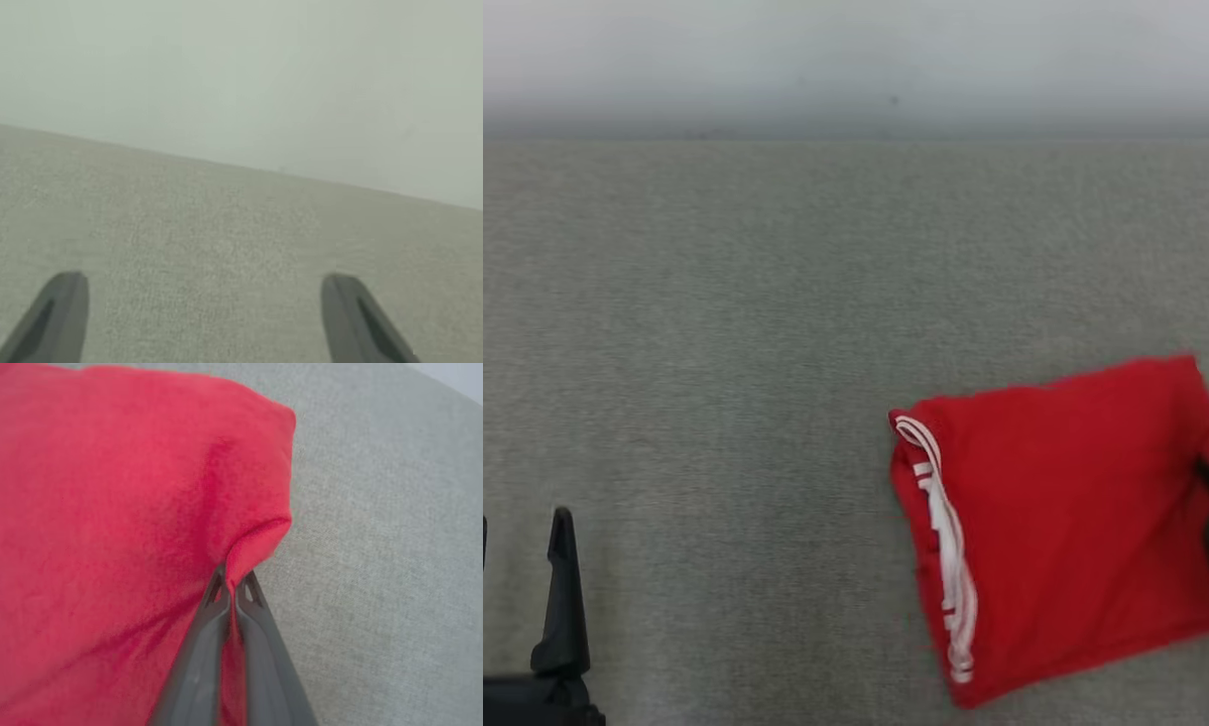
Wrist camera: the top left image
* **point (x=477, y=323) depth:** 11.9 in
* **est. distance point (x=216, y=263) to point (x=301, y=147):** 14.3 in
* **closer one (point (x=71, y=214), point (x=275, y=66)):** Point (x=71, y=214)
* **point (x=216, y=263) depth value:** 11.7 in
